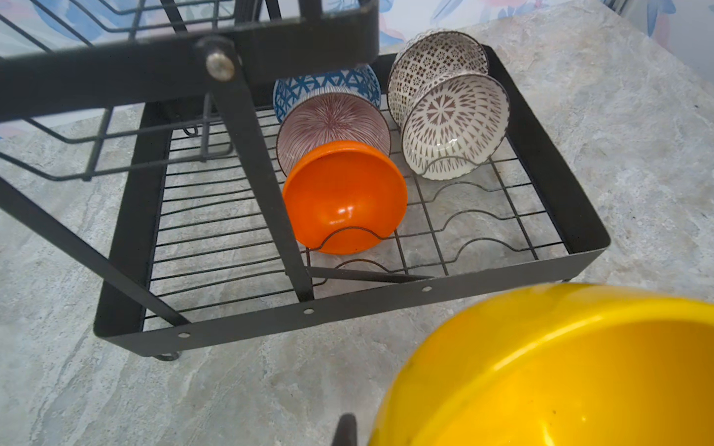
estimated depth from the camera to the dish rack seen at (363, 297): 25.8 cm.
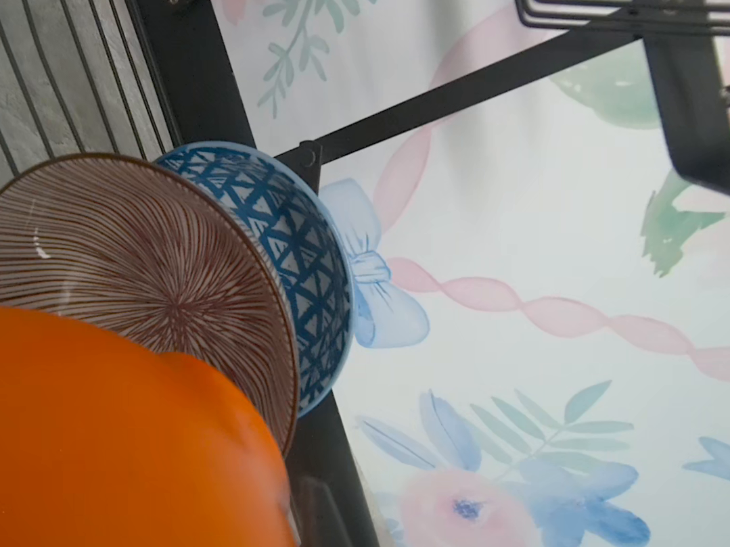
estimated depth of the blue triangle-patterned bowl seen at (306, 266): 17.3 cm.
